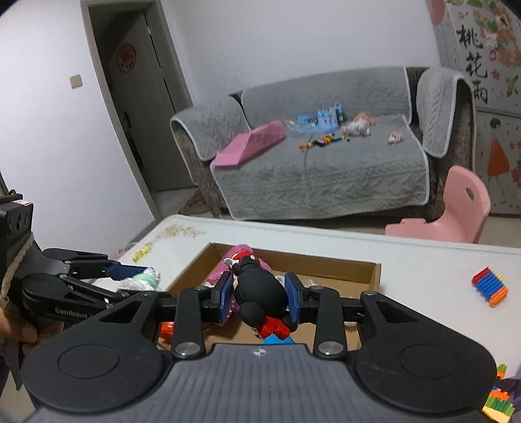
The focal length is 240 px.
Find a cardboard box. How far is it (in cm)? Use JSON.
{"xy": [351, 278], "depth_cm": 35.2}
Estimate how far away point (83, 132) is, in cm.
114.8
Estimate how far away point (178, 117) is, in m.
1.269
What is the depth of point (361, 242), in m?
0.425
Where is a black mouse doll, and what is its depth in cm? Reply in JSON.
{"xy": [261, 297], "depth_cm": 11.7}
